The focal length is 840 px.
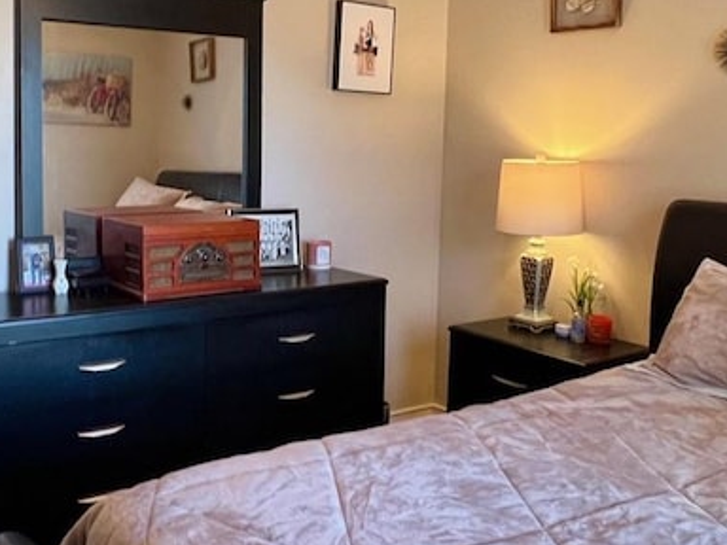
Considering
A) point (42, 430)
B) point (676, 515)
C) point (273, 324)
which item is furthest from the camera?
point (273, 324)

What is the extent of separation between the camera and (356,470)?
173 centimetres

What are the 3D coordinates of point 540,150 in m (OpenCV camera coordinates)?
(0.73, -0.51, 3.61)

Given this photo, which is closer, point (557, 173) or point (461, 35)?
point (557, 173)

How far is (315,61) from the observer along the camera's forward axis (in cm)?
350

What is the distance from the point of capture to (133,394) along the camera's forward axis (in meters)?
2.61

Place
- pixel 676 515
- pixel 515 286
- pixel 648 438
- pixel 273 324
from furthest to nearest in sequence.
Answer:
pixel 515 286
pixel 273 324
pixel 648 438
pixel 676 515

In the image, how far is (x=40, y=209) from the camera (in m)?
2.80

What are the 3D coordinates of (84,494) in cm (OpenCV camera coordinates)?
(-86, 68, 255)

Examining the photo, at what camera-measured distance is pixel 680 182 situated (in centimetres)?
315

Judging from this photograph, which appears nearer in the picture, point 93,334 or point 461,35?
point 93,334

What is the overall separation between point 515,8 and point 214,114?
139 cm

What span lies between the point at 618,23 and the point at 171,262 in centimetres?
192

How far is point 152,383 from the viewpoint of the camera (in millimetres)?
2649

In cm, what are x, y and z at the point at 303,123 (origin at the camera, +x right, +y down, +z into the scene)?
(-25, -62, 350)

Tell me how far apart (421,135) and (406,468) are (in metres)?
2.41

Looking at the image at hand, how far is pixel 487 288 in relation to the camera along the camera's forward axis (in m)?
3.86

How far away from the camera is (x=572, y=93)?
11.4 feet

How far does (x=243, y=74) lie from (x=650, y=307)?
176cm

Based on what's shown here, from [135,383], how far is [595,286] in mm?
1832

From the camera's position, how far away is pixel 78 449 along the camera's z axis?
2.52 meters

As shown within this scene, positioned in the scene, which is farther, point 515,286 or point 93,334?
point 515,286

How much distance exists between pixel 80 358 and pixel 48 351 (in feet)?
0.34
